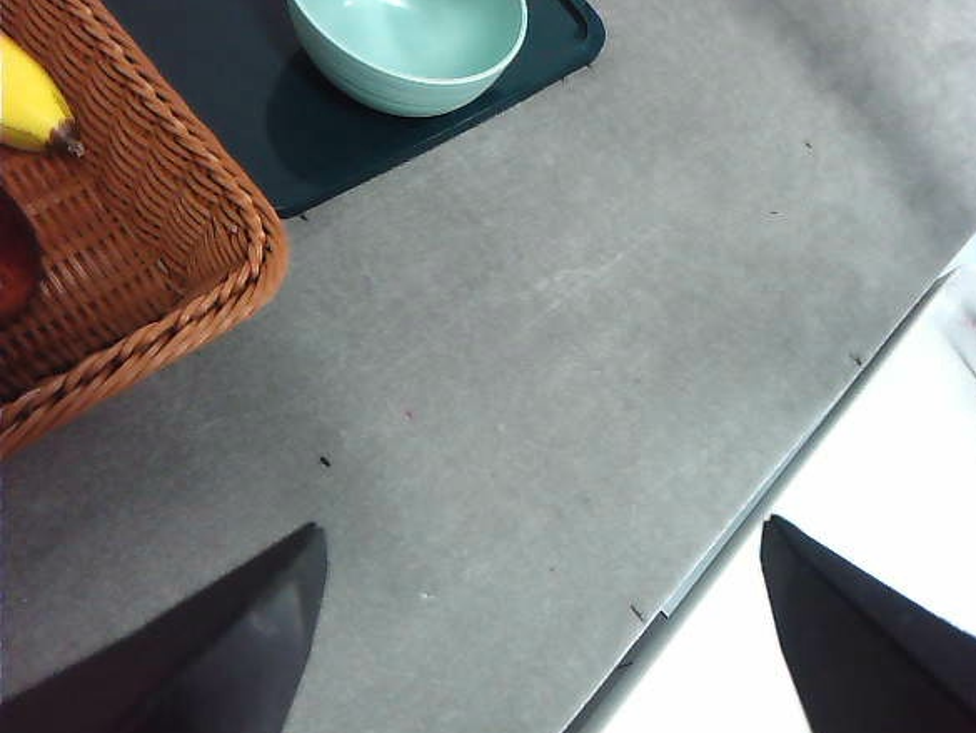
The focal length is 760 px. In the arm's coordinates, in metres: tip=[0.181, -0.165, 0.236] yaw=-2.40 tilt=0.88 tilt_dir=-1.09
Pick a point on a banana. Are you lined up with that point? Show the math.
Banana: pixel (35, 111)
Spot straight below the gripper: (389, 672)
Gap right in the image ≈ -0.162 m
Gap up in the image ≈ 0.190 m
Image right, in the arm's axes = (cos(yaw), sin(yaw)) = (cos(-2.40), sin(-2.40)) = (-0.737, -0.675)
Image up, in the arm's axes = (-sin(yaw), cos(yaw)) = (0.675, -0.737)
Move = gap right × image right + gap up × image up = -0.162 × (-0.737, -0.675) + 0.190 × (0.675, -0.737) = (0.248, -0.031) m
Target = tip + move = (0.181, -0.165) + (0.248, -0.031) = (0.429, -0.196) m
Length of the move = √(0.248² + (-0.031)²) = 0.250 m
Lined up (within 0.02 m)? 0.250 ≥ 0.02, so no
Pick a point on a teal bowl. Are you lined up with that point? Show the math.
Teal bowl: pixel (412, 35)
Spot straight below the gripper: (389, 672)
Gap right in the image ≈ -0.022 m, ignoring height (the point only appears right of the landing spot because of the viewpoint)
Gap up in the image ≈ 0.335 m
Image right, in the arm's axes = (cos(yaw), sin(yaw)) = (cos(-2.40), sin(-2.40)) = (-0.737, -0.675)
Image up, in the arm's axes = (-sin(yaw), cos(yaw)) = (0.675, -0.737)
Move = gap right × image right + gap up × image up = -0.022 × (-0.737, -0.675) + 0.335 × (0.675, -0.737) = (0.242, -0.232) m
Target = tip + move = (0.181, -0.165) + (0.242, -0.232) = (0.423, -0.397) m
Length of the move = √(0.242² + (-0.232)²) = 0.335 m
Lined up (within 0.02 m)? 0.335 ≥ 0.02, so no
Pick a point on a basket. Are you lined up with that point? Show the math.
Basket: pixel (160, 241)
Spot straight below the gripper: (389, 672)
Gap right in the image ≈ -0.115 m
Gap up in the image ≈ 0.163 m
Image right, in the arm's axes = (cos(yaw), sin(yaw)) = (cos(-2.40), sin(-2.40)) = (-0.737, -0.675)
Image up, in the arm's axes = (-sin(yaw), cos(yaw)) = (0.675, -0.737)
Move = gap right × image right + gap up × image up = -0.115 × (-0.737, -0.675) + 0.163 × (0.675, -0.737) = (0.195, -0.043) m
Target = tip + move = (0.181, -0.165) + (0.195, -0.043) = (0.376, -0.208) m
Length of the move = √(0.195² + (-0.043)²) = 0.200 m
Lined up (within 0.02 m)? 0.200 ≥ 0.02, so no
